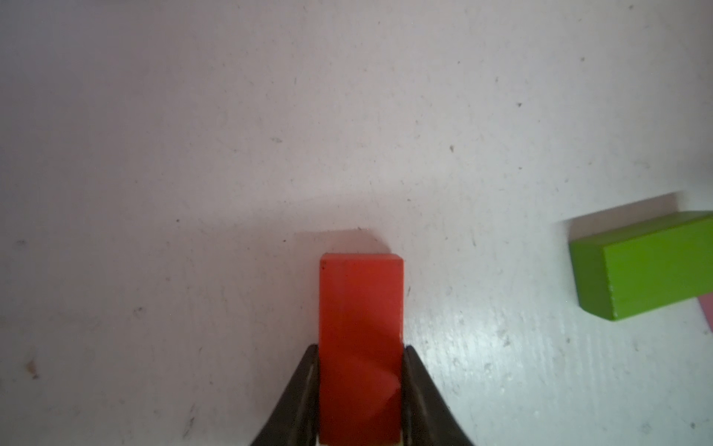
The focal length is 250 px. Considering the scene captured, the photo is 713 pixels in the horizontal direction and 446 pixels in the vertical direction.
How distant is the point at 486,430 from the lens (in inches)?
4.13

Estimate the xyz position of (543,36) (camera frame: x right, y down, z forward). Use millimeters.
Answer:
(78, -72, 104)

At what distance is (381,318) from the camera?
86 mm

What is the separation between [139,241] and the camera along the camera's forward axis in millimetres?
92

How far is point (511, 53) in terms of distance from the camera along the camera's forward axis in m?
0.103

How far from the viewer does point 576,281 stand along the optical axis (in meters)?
0.107

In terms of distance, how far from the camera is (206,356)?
94 millimetres

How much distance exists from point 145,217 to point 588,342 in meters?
0.187

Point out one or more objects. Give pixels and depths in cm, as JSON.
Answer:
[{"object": "red block", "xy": [360, 293], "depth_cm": 8.6}]

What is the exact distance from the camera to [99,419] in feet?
0.298

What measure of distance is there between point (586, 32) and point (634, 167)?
58mm

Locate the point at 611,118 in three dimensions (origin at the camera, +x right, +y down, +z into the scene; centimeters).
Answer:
(11.0, -4.1, 10.8)

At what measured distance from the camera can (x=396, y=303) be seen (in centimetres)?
8.6

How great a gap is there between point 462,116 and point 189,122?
106 mm

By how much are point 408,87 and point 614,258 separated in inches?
3.93
